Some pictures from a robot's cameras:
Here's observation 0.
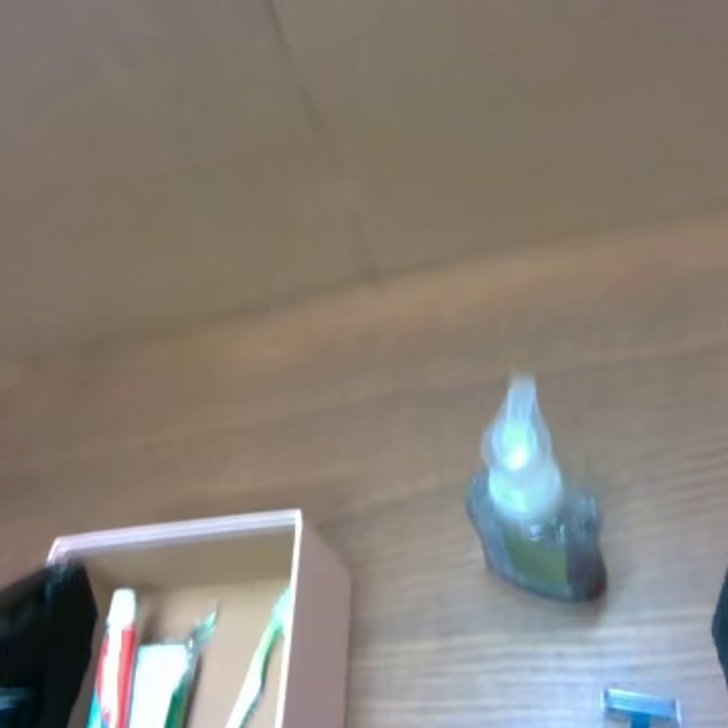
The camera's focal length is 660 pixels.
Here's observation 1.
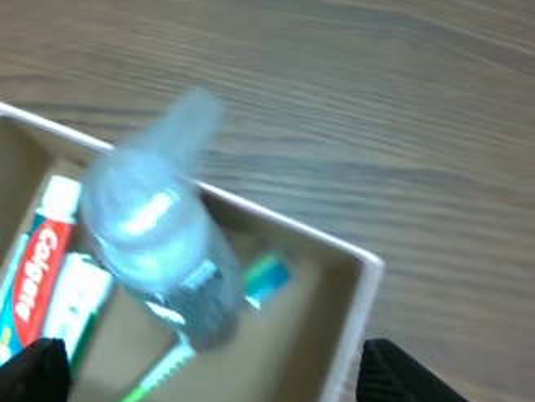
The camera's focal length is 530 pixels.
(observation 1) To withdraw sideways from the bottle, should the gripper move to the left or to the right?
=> right
